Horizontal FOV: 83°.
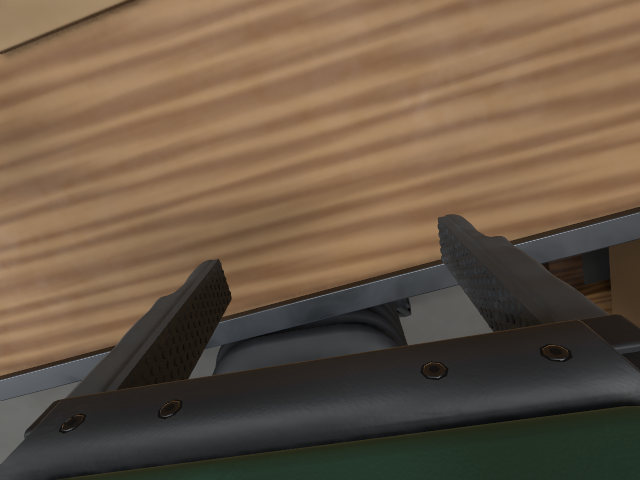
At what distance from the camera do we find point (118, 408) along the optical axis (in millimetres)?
73

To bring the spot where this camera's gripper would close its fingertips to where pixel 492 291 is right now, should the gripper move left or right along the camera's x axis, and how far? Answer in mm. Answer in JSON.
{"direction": "right", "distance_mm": 50}

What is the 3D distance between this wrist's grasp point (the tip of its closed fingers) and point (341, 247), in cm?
19.5

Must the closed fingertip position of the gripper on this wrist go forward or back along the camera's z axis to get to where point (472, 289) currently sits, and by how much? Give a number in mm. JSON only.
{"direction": "back", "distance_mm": 47}

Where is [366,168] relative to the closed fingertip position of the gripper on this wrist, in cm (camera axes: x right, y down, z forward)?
(4.0, -8.0, 16.6)

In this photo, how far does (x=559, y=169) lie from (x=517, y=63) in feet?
0.352

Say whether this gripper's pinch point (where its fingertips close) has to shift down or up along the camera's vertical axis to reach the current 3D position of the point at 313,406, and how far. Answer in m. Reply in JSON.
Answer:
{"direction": "down", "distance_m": 0.019}

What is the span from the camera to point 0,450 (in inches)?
66.37

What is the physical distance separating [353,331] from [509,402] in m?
0.426

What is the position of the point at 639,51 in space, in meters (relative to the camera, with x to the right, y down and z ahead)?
(0.273, -0.161, 0.310)

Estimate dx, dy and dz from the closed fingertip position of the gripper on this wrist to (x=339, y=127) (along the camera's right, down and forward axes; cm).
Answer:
(1.3, -11.6, 15.4)

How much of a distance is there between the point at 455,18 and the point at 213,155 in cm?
24.7

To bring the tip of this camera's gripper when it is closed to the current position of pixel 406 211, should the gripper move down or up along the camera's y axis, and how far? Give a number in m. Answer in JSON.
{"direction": "up", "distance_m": 0.039}

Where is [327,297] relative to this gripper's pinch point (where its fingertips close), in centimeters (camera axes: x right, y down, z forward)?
(0.3, 5.2, 20.4)

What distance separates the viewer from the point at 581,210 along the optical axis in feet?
1.174

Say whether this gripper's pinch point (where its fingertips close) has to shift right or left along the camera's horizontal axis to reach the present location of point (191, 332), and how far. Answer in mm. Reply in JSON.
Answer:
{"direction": "left", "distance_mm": 56}

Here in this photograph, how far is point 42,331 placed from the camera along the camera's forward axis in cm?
42.9

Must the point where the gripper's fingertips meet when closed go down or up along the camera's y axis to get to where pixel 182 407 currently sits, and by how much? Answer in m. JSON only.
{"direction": "down", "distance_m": 0.022}

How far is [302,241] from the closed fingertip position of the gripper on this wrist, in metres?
0.195

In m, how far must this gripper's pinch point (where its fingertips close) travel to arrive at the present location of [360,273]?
0.209
